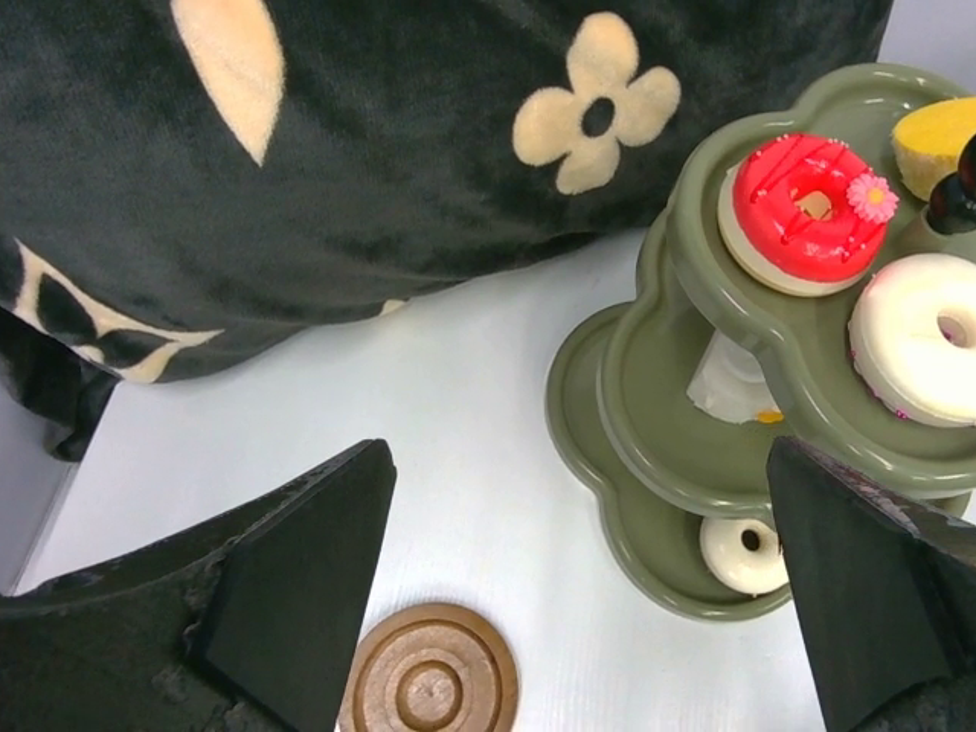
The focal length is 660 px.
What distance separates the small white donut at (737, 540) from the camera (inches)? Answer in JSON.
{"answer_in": 17.3}
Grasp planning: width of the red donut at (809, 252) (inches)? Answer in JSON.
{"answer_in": 2.5}
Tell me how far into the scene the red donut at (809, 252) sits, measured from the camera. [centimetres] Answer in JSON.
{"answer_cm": 24.7}
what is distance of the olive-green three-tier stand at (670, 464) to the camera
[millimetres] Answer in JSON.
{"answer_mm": 344}
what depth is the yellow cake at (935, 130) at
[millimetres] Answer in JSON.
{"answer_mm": 278}
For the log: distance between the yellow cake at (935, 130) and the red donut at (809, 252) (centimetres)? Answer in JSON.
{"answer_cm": 9.1}
